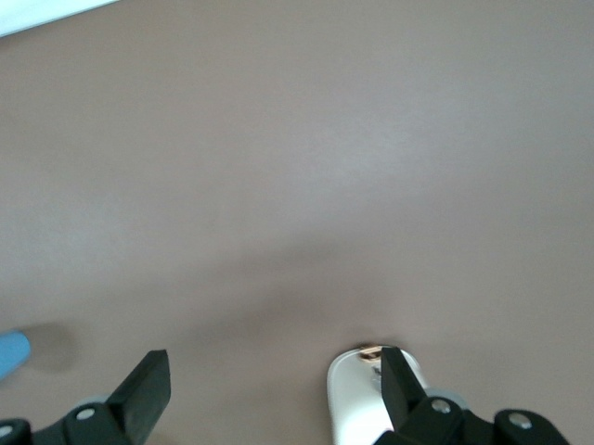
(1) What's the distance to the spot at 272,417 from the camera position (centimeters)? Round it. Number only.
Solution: 59
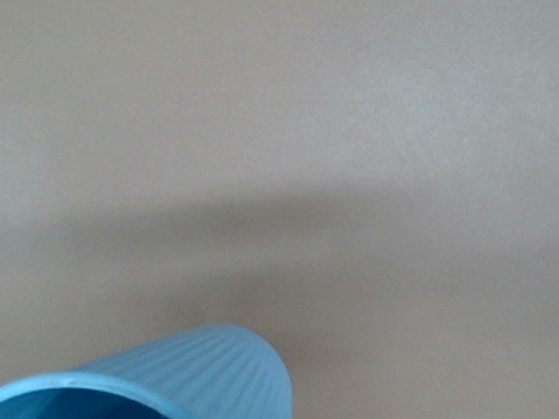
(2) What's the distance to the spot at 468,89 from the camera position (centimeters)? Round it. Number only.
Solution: 36
